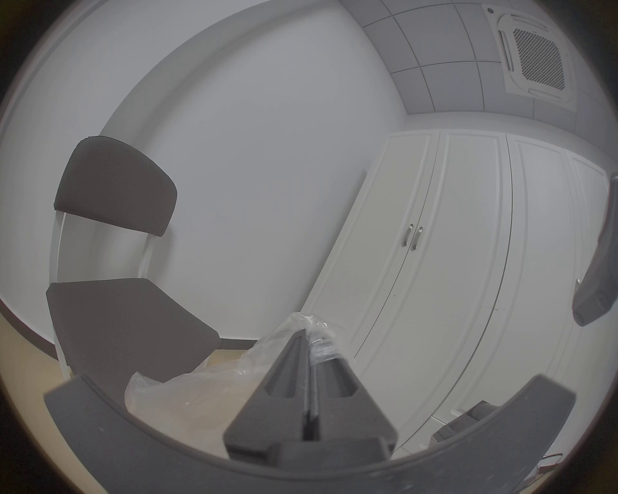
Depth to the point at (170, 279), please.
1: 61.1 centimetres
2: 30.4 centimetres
1
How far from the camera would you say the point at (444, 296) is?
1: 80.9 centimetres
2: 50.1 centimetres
2
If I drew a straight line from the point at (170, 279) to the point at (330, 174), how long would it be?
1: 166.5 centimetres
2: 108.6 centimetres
2
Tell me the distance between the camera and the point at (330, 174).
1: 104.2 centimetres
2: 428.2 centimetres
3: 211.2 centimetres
1
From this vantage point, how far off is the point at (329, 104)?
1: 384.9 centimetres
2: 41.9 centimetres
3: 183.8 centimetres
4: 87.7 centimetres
4
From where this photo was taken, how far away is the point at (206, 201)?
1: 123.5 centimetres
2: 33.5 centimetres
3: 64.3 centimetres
3
